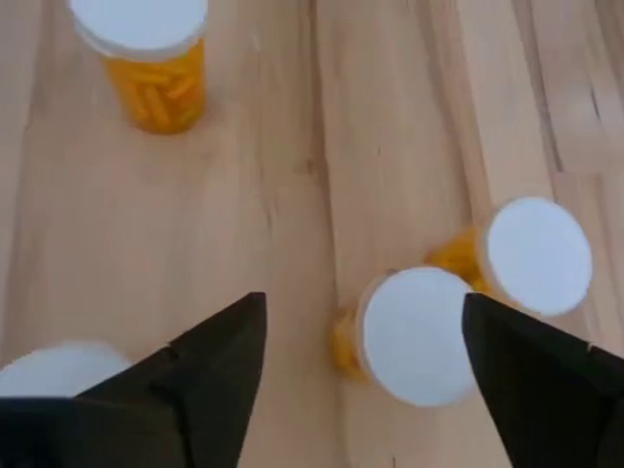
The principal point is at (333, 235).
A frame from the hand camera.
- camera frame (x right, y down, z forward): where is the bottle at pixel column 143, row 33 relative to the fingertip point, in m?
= -0.076, -0.089, 0.035
